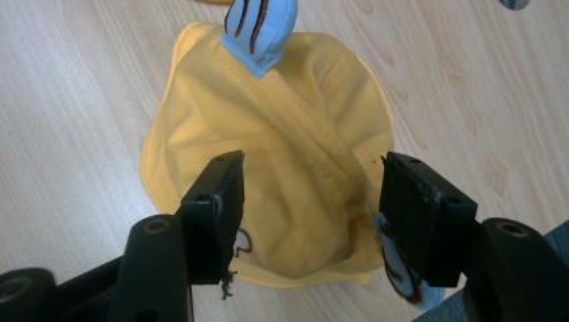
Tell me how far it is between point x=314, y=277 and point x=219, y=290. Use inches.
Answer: They're about 3.0 inches apart.
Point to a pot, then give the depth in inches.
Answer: This image doesn't seem to have a pot in it.
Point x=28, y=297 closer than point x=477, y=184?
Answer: Yep.
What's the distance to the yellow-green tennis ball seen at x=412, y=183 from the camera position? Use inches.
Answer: I don't see any yellow-green tennis ball in this image.
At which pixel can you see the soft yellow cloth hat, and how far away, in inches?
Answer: x=282, y=175, 4.6 inches
